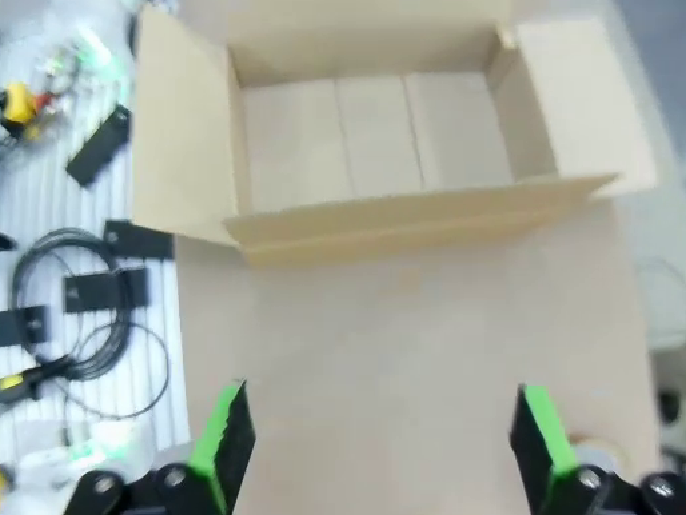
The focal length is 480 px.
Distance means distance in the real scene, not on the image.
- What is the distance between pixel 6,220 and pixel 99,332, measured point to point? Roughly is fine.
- 29 cm
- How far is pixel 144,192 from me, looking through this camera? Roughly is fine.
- 38 cm
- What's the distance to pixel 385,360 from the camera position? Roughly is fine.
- 55 cm
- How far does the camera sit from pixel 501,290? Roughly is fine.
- 57 cm
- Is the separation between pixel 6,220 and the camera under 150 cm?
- yes
